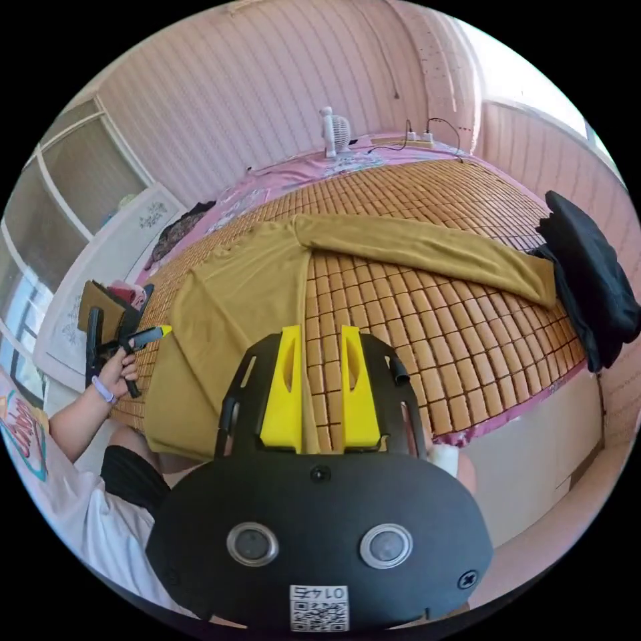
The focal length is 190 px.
Given pixel (205, 349) and pixel (485, 366), the farther one from the lens is pixel (205, 349).
The z-distance from the camera to pixel (190, 394) is 28.8cm.
Judging by eye, pixel (396, 308) is 24.5cm from the camera.
In the depth comparison of pixel (332, 311) and pixel (453, 392), the closer one is pixel (453, 392).
Measured point to point, pixel (453, 392) and pixel (190, 394) are 41.4cm apart.
The camera is separated from pixel (467, 312) by 20.8cm.
